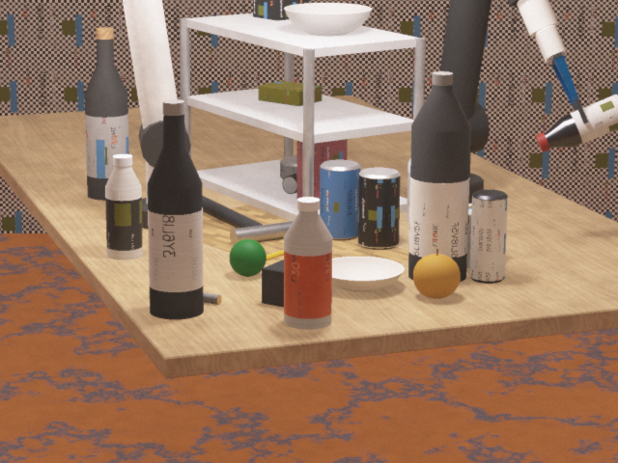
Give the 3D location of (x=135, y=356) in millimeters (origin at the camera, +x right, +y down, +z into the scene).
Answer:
(-455, 328, 4535)

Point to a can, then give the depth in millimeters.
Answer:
(489,235), 2556 millimeters

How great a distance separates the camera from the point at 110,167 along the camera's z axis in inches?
120.07

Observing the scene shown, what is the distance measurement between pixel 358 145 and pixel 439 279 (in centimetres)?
109.3

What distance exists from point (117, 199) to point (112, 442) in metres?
1.401

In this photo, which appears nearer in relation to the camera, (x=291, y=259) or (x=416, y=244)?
(x=291, y=259)

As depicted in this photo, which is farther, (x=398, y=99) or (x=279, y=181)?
(x=398, y=99)

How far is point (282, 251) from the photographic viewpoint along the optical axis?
8.921 ft

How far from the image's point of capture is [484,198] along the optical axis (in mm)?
2545

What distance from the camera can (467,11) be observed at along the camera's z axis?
2946 mm

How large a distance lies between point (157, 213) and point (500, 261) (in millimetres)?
538

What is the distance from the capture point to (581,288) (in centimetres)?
255.6

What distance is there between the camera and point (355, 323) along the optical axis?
7.836ft

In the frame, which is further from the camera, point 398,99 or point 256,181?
point 398,99

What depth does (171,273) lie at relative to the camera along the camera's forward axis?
7.819ft

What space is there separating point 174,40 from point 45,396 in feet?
5.573

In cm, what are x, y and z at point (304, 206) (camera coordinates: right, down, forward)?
(-0.6, -3.3, 233.7)

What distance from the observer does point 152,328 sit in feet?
7.751
